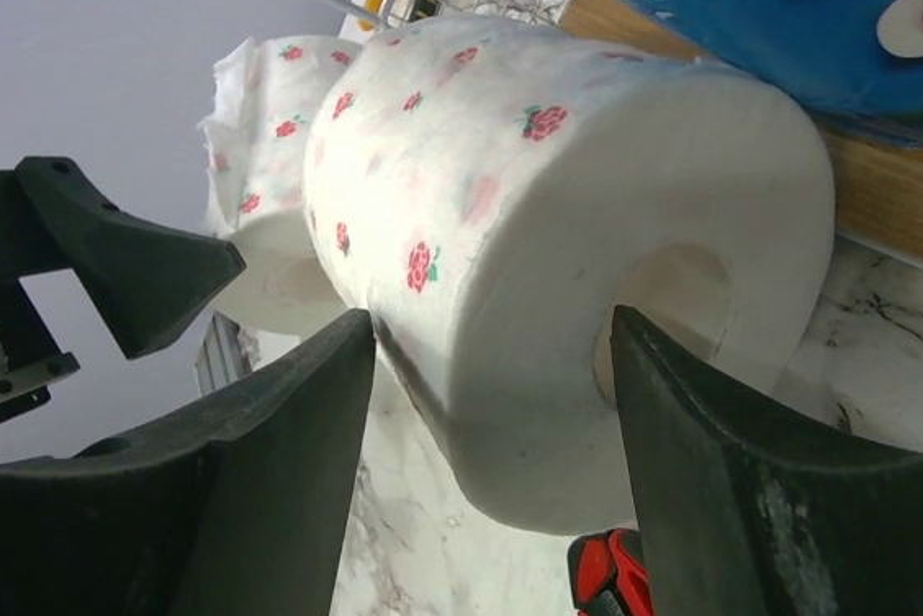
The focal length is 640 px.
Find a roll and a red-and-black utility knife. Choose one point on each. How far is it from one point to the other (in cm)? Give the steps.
Roll: at (274, 84), depth ≈ 30.5 cm
Red-and-black utility knife: at (607, 572), depth ≈ 17.8 cm
Difference in the image plane ≈ 21.7 cm
Depth difference = 30.5 − 17.8 = 12.7 cm
Straight-line distance = √(difference in the image plane² + depth difference²) = √(21.7² + 12.7²) = 25.1 cm
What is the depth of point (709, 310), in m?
0.146
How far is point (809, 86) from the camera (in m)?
0.125
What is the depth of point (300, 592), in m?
0.096
